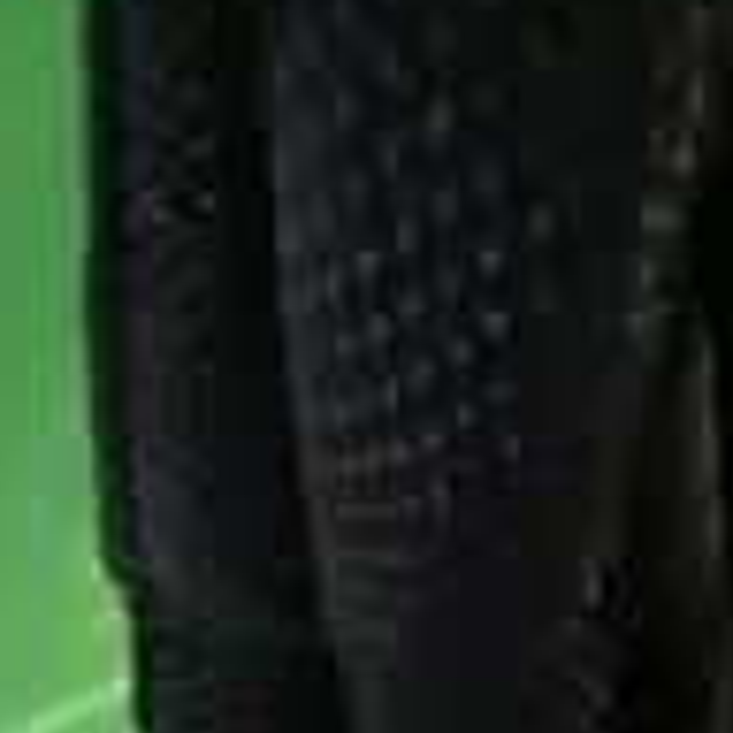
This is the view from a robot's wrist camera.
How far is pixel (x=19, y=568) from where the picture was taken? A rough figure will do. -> About 1.2 m.
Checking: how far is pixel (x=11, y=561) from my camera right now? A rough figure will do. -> 1.2 m.
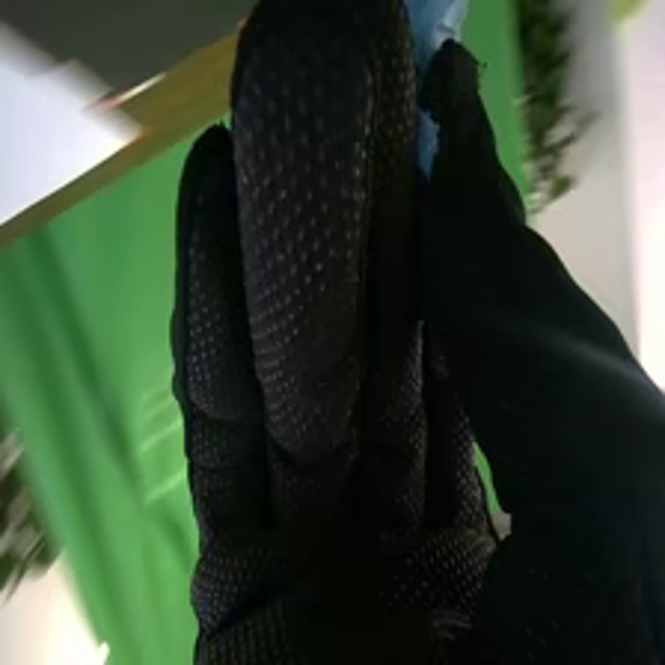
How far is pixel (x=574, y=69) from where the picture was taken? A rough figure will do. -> About 2.5 m.
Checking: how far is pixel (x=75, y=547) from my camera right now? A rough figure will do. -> 1.2 m.
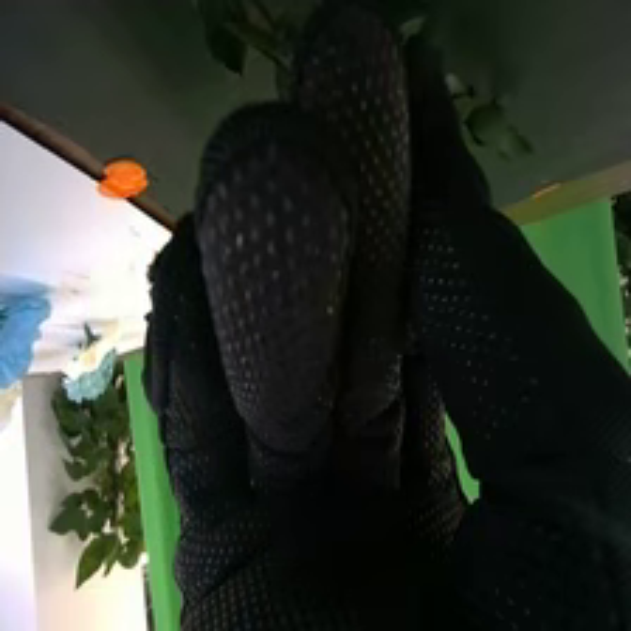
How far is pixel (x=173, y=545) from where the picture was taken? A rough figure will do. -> About 1.3 m.
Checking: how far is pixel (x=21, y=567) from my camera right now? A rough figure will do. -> 2.3 m.
